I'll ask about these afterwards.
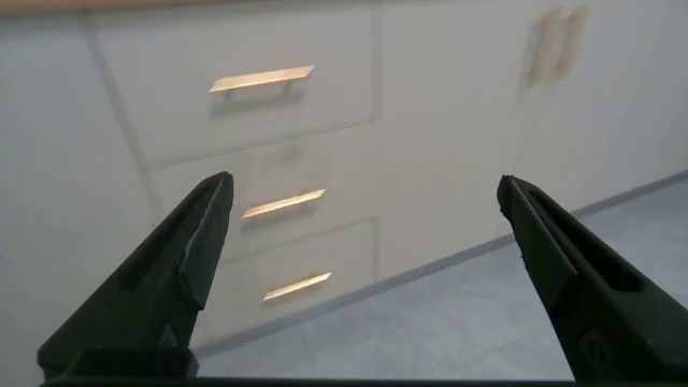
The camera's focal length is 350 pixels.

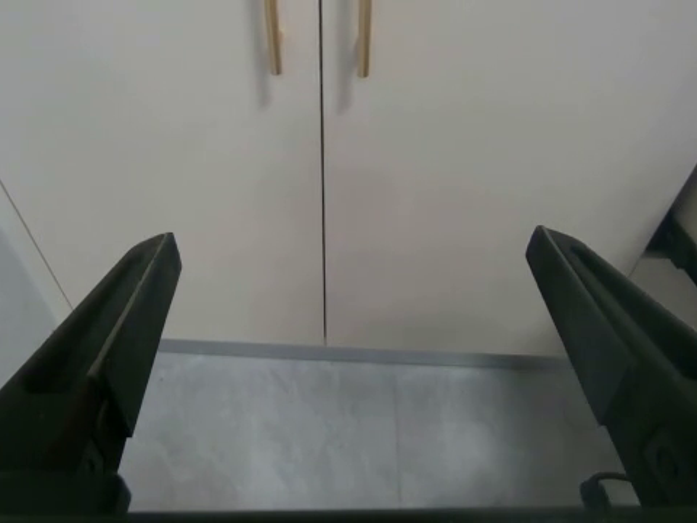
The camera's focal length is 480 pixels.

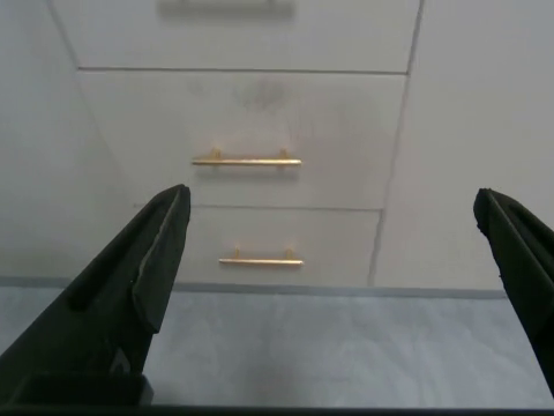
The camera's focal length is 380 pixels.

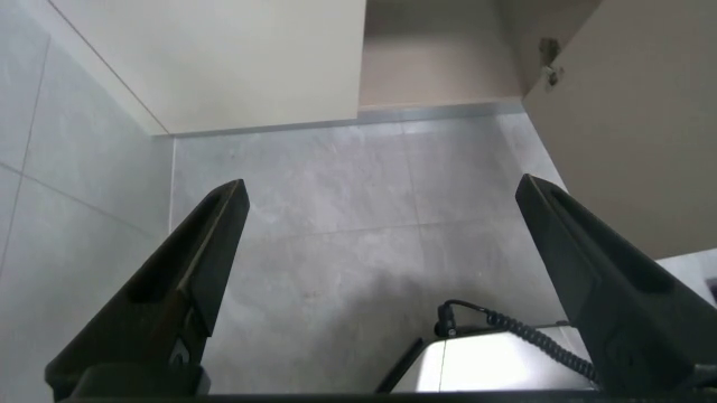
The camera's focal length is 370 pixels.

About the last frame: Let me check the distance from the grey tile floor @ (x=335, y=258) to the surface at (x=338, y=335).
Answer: 15.7cm
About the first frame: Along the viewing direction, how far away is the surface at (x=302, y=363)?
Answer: 80.2cm
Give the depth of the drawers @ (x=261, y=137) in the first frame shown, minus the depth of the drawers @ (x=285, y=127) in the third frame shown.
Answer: 8.8cm
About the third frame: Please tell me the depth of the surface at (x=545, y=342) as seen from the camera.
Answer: 9.1cm
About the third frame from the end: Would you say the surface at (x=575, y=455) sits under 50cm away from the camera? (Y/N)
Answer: N
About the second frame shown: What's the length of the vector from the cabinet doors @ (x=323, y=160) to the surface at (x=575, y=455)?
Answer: 59.6cm
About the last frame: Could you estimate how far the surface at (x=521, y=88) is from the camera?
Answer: 76.6cm
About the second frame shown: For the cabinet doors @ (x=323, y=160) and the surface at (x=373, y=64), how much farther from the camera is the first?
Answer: 7.4cm
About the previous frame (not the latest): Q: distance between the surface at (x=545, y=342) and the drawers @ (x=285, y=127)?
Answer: 43.8cm
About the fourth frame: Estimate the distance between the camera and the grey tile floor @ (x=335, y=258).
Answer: 78.5cm
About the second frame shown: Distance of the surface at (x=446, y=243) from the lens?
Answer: 59.3cm
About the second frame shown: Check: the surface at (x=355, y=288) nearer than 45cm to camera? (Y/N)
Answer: N
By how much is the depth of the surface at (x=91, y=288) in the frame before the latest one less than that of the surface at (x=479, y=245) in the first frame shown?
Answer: 95.3cm
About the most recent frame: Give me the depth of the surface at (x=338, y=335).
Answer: 74.0cm
